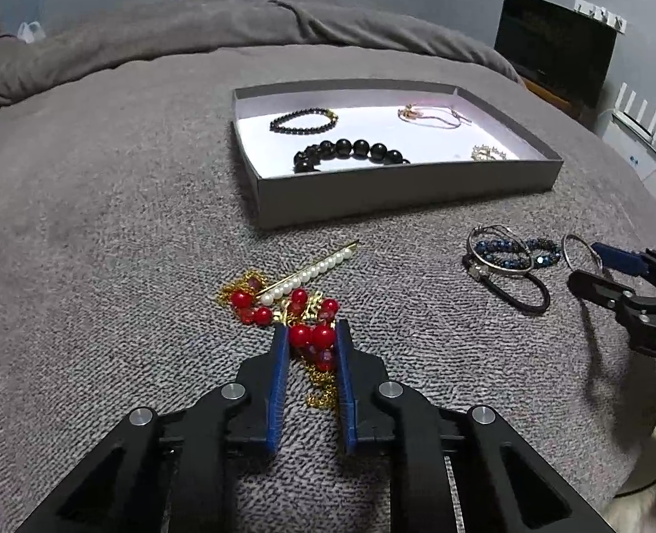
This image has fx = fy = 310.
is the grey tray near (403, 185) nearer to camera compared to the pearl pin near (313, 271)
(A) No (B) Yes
(A)
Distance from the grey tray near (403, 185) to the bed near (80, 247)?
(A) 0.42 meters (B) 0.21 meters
(B)
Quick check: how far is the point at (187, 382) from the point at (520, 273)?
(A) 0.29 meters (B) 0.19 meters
(B)
